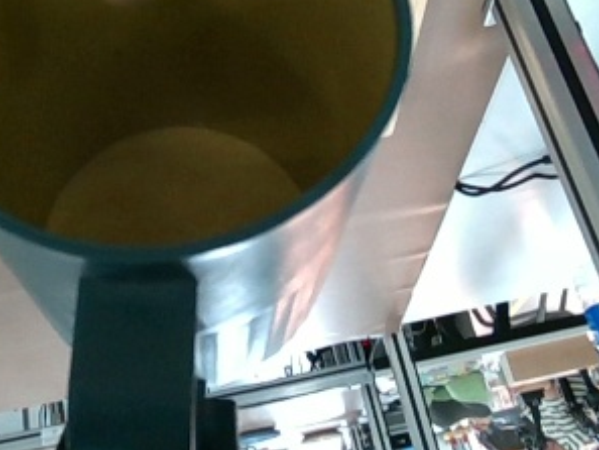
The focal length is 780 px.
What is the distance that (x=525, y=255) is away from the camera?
1.43 m

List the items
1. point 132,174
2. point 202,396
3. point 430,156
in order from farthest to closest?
point 430,156 → point 132,174 → point 202,396

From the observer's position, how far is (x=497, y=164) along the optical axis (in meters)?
0.98

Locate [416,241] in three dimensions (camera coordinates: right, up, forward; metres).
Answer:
(0.170, -0.022, 1.194)

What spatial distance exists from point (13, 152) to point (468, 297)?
1.54 meters

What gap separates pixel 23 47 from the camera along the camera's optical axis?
5.99 inches

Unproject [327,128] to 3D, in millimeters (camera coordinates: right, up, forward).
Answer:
(6, 22, 179)

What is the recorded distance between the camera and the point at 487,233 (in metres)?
1.25

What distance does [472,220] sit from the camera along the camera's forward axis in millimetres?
1180

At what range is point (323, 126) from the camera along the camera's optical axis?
0.18 meters

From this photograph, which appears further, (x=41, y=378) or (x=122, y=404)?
(x=41, y=378)

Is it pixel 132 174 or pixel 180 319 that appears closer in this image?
pixel 180 319

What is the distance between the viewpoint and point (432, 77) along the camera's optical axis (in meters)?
0.73

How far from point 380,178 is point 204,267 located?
2.728 feet

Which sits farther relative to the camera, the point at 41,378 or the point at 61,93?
the point at 41,378

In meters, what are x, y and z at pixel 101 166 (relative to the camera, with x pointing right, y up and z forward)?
(-0.051, 0.015, 0.196)

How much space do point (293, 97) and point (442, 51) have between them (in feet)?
1.76

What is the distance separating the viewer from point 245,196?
199mm

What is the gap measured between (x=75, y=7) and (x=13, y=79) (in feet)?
0.07

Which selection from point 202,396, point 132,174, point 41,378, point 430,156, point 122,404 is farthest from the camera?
point 41,378

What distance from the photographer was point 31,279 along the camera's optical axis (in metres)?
0.12

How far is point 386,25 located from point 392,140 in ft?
2.32

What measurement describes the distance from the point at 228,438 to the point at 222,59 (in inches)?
3.44
